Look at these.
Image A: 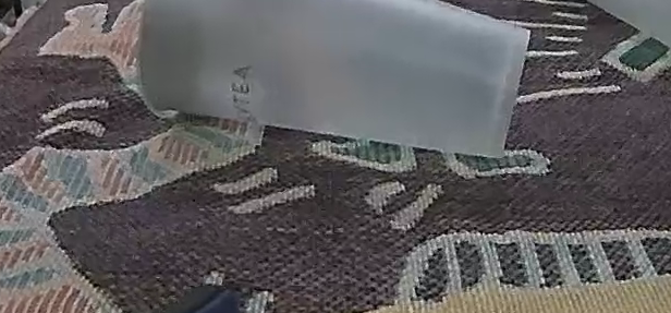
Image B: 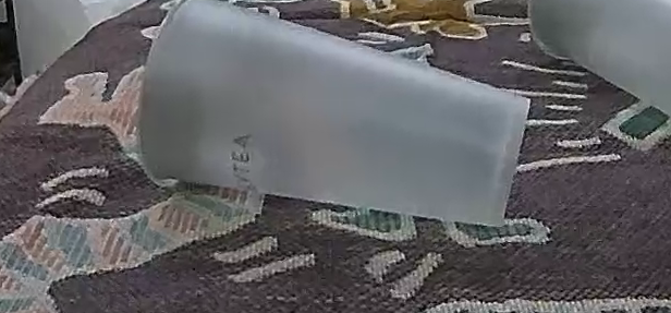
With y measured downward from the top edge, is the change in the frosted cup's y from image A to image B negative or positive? Positive
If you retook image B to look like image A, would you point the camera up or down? Down
